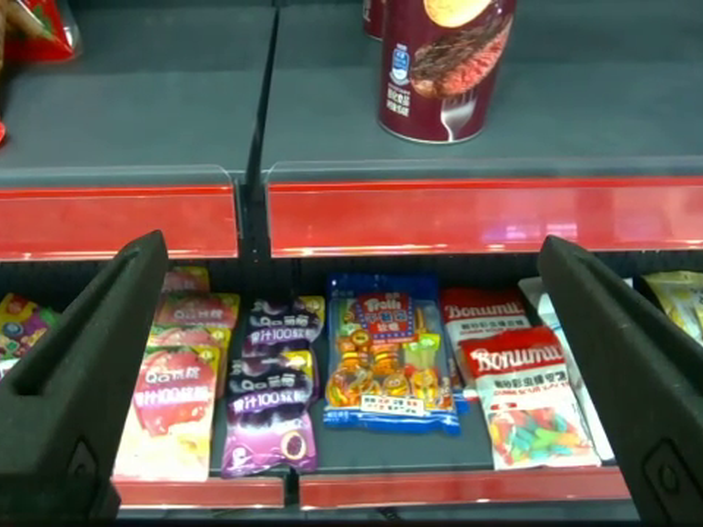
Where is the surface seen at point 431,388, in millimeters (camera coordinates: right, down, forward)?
(98, 157, 606)

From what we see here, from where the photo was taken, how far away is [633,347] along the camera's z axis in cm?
9.4

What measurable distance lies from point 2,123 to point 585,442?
0.67m

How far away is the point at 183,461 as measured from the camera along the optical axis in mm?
567

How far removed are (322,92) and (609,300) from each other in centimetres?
27.1

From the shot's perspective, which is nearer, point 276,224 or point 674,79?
point 276,224

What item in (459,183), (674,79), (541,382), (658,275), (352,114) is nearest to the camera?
(459,183)

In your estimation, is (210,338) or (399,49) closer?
(399,49)

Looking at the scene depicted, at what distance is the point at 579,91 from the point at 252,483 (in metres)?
0.51

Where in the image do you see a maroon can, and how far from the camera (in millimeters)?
(447, 66), 252 millimeters

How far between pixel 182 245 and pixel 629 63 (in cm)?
35.7

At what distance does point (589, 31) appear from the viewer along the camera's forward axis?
430 millimetres

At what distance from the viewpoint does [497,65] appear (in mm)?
266

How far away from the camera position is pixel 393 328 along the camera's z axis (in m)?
0.66

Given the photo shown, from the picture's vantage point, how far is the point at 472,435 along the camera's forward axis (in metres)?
0.59

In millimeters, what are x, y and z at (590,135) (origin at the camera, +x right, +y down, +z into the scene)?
(142, -77, 296)

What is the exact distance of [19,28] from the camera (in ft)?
1.21

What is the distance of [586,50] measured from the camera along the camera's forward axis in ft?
1.31
